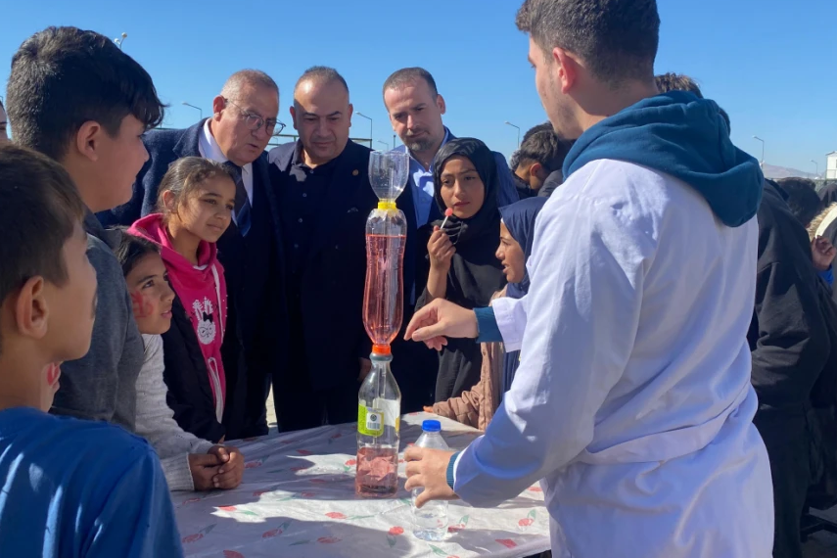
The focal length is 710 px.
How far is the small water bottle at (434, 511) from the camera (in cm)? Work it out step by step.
Endpoints: (430, 419), (429, 540)
Actual size ≈ 32.9 cm
Size in the image = √((430 − 429)² + (540 − 419)²) = 121 px
Distance = focal length × actual size ÷ size in the image = 710 × 32.9 ÷ 121 = 193.0 cm
